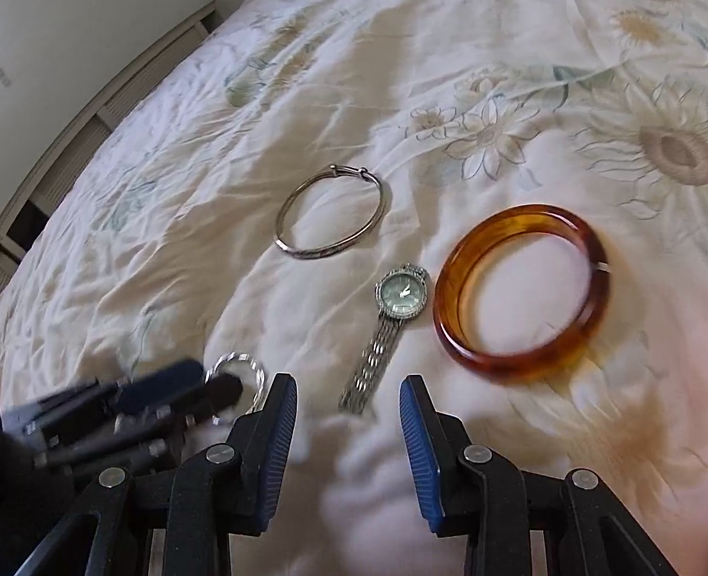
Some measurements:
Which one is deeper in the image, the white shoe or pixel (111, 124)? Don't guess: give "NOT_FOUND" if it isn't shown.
NOT_FOUND
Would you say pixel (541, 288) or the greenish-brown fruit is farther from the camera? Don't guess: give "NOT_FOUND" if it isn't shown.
NOT_FOUND
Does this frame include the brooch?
No.
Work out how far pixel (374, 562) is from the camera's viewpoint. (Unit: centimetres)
Approx. 10.5 cm.
